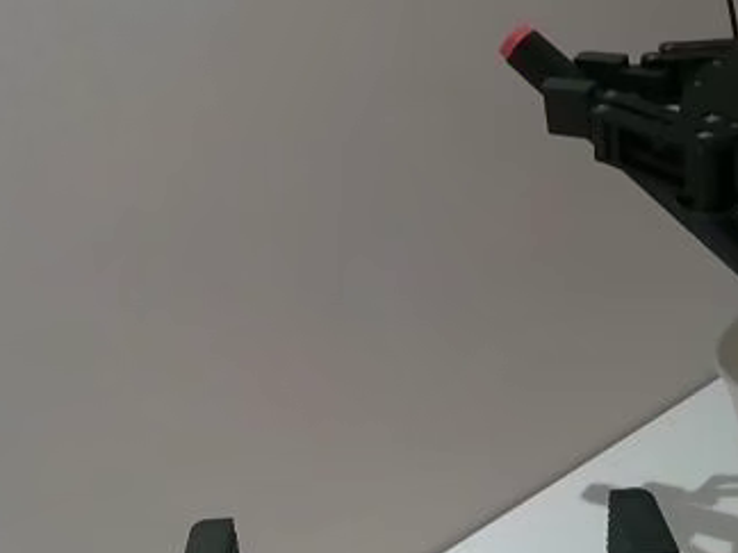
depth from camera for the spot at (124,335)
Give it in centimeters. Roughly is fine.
Maybe 35 cm.
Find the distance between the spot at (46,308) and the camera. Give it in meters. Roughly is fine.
It's 0.33 m away.
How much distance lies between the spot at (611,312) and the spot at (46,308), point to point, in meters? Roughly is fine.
roughly 0.27 m
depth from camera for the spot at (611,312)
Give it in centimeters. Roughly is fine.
Approximately 46 cm.
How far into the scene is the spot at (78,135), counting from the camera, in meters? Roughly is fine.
It's about 0.33 m away.
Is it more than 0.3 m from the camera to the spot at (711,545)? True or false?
True.
